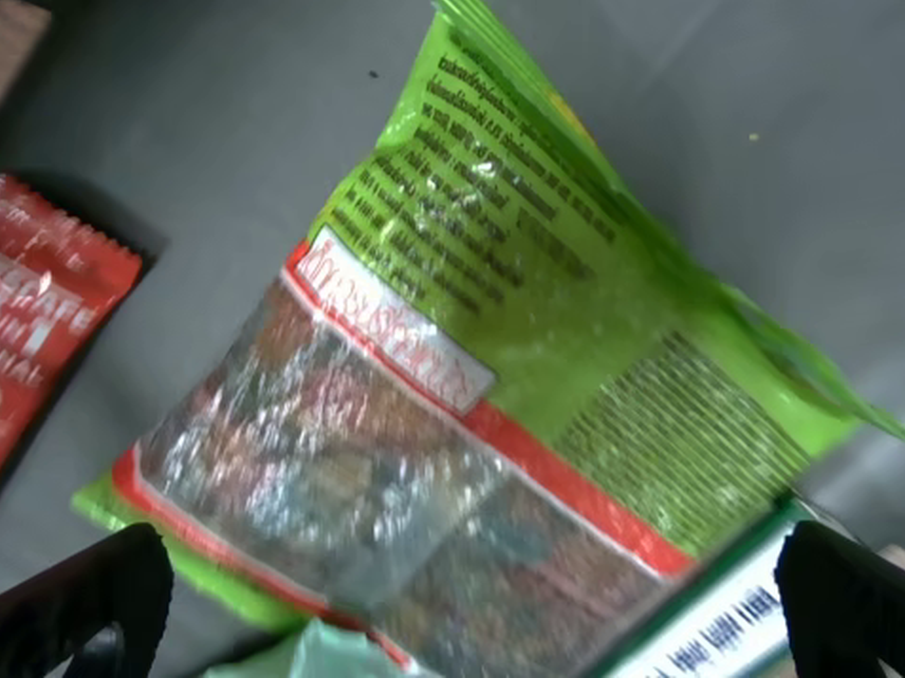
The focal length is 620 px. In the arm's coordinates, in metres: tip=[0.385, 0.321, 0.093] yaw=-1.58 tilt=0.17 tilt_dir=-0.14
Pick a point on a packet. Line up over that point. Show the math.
Packet: pixel (503, 413)
Going straight down, the gripper lands at: (468, 429)
Gap right in the picture ≈ 0.007 m
Gap up in the picture ≈ 0.004 m
Picture right, in the arm's axes = (cos(yaw), sin(yaw)) = (cos(-1.58), sin(-1.58)) = (-0.009, -1.000)
Picture up, in the arm's axes = (-sin(yaw), cos(yaw)) = (1.000, -0.009)
Move = gap right × picture right + gap up × picture up = 0.007 × (-0.009, -1.000) + 0.004 × (1.000, -0.009) = (0.004, -0.007) m
Goal = tip + move = (0.385, 0.321) + (0.004, -0.007) = (0.389, 0.314) m
Distance to move = √(0.004² + (-0.007)²) = 0.008 m
Lined up before the move (within 0.02 m)? 0.008 < 0.02, so yes
